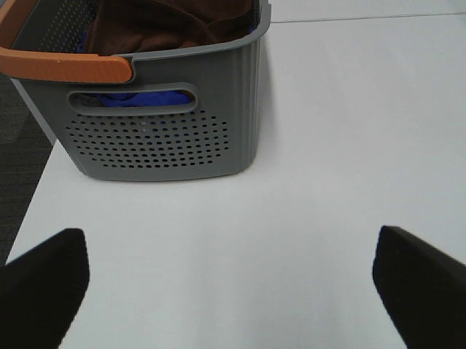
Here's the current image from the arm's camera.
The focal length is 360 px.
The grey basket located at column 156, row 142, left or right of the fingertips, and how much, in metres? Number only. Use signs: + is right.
-0.076
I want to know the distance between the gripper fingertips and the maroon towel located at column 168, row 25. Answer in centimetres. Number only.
40.3
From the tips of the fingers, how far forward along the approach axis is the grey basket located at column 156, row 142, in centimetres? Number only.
26.3
